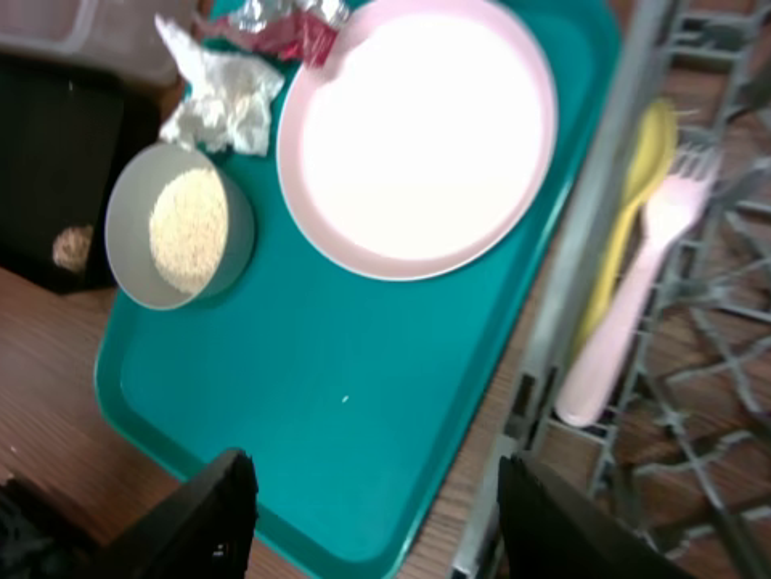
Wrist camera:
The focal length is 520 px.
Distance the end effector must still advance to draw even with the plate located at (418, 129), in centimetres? Estimated 28.6 centimetres.
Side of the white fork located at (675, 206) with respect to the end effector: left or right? right
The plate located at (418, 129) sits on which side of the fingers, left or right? It's right for the plate located at (418, 129).
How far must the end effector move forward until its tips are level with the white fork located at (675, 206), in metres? Roughly 0.182 metres ahead of the tips.
